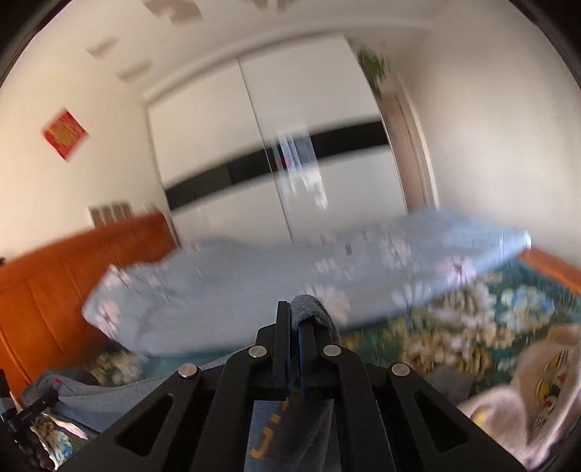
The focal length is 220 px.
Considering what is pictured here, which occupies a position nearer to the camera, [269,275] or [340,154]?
[269,275]

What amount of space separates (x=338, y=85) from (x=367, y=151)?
0.63 meters

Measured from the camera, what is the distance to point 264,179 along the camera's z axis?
5.744 ft

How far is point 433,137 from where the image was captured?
2243mm

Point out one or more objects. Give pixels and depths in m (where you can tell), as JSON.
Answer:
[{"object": "pale printed garment", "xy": [537, 391]}, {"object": "sweater", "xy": [108, 399]}, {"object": "white wardrobe", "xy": [309, 163], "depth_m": 1.688}, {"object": "light blue flowered quilt", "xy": [254, 283], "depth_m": 1.038}]

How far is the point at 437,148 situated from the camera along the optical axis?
2.26 m

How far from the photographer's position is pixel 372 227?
1429 mm

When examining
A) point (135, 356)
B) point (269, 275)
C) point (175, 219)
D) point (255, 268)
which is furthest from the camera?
point (175, 219)

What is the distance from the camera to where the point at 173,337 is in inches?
28.74

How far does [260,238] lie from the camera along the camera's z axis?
189.5cm

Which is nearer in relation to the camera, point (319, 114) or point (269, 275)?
point (269, 275)

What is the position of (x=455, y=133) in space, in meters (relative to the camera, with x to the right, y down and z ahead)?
(1.911, -1.333, 1.764)

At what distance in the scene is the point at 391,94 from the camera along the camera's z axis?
8.349 feet

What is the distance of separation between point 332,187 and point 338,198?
0.345 ft

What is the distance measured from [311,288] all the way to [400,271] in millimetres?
334

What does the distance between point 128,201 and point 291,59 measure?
1812 millimetres

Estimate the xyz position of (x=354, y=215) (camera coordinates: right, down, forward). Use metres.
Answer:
(0.541, -0.283, 1.781)

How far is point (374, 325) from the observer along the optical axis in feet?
1.90
